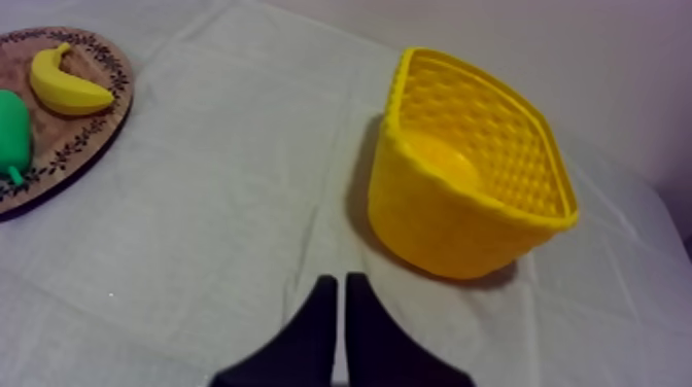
How far back from the lens is point <644, 264>? around 0.471 metres
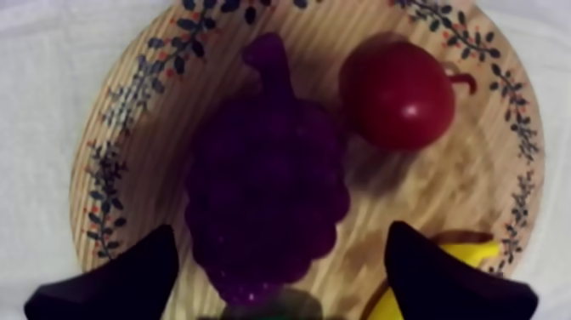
How far back from the lens is point <336, 287>? around 0.191 metres
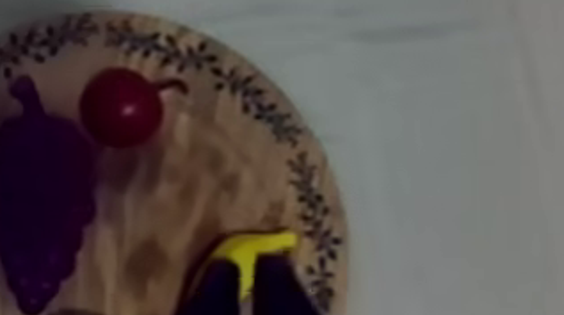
How far back from the lens is point <543, 232>? around 0.552 metres
